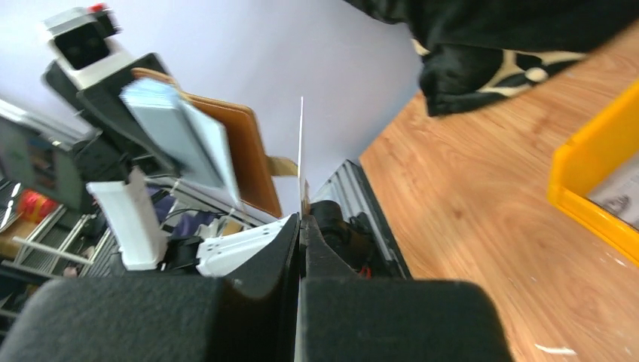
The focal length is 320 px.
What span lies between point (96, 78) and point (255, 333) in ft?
1.101

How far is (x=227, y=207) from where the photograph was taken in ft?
2.848

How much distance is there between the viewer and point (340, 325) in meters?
0.031

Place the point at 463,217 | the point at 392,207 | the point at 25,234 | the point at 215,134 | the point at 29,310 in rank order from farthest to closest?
the point at 25,234 > the point at 392,207 > the point at 463,217 > the point at 215,134 > the point at 29,310

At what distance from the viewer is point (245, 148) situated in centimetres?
22.1

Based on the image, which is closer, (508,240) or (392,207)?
(508,240)

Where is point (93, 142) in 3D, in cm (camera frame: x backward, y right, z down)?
(-39.4, -27.4, -4.5)

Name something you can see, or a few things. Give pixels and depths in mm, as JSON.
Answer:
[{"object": "holder", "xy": [241, 154], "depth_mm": 227}]

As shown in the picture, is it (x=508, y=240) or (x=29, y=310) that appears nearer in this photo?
(x=29, y=310)

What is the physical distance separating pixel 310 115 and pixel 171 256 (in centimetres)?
43.8

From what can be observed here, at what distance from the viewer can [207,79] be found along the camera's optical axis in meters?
0.706

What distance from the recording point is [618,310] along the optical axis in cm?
29.8

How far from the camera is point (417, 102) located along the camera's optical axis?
2.381 feet

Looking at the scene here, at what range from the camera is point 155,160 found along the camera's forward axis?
31.1cm

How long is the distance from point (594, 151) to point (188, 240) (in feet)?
1.886

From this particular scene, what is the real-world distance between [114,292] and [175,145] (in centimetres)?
26.0

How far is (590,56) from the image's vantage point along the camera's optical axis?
1.438 ft

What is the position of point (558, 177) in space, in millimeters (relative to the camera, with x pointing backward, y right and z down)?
(-337, 254, -1)
